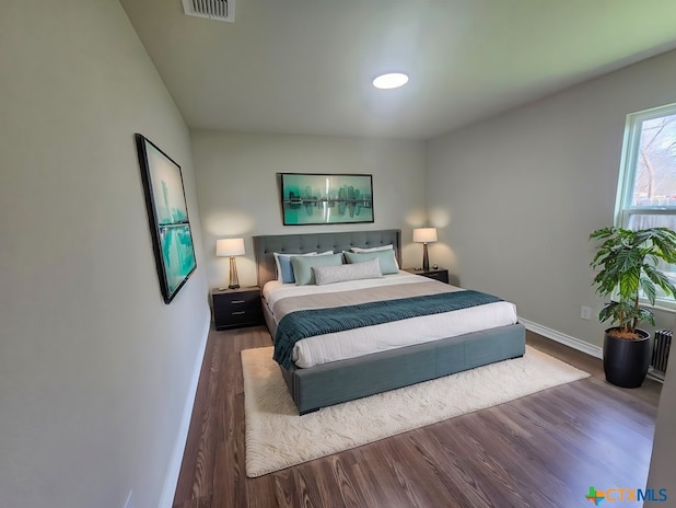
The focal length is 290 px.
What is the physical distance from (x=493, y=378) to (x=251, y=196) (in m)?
3.48

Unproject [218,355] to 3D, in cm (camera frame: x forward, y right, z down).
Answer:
(300, -127, 107)

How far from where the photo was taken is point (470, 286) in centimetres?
422

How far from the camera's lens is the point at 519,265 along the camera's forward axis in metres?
3.47

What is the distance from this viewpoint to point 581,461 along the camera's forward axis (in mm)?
1644

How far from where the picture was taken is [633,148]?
249cm

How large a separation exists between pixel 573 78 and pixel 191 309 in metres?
4.01

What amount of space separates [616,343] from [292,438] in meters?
2.55

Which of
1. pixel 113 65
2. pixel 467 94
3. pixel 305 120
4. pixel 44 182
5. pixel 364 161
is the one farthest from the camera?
pixel 364 161

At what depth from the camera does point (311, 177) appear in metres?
4.18

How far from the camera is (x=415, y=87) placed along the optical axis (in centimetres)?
260

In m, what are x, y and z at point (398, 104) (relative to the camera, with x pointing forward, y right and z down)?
(3.03, 0.63, -1.55)

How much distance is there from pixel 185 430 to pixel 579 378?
121 inches

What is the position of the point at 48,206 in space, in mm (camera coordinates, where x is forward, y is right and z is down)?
(779, -795, -130)

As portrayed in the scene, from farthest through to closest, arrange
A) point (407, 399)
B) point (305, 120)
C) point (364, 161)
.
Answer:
1. point (364, 161)
2. point (305, 120)
3. point (407, 399)

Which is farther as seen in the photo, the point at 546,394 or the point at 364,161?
the point at 364,161

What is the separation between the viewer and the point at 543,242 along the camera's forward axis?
3.18 meters

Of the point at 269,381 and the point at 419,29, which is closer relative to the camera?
the point at 419,29

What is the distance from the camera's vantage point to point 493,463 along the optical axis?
1.64m

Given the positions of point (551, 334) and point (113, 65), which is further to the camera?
point (551, 334)

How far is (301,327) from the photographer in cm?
217

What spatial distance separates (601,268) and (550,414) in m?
1.53

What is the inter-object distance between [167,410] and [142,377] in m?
0.46
